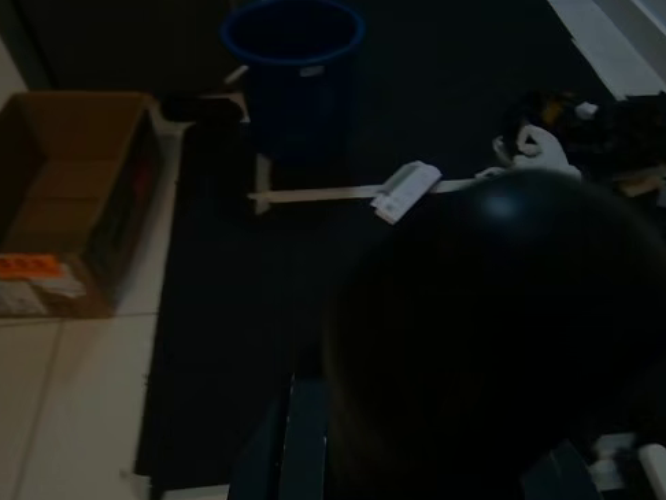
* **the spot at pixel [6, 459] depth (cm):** 67.6
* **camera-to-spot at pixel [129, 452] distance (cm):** 66.9
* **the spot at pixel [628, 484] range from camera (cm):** 57.7
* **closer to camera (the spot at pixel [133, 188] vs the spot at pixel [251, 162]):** spot at pixel [133, 188]
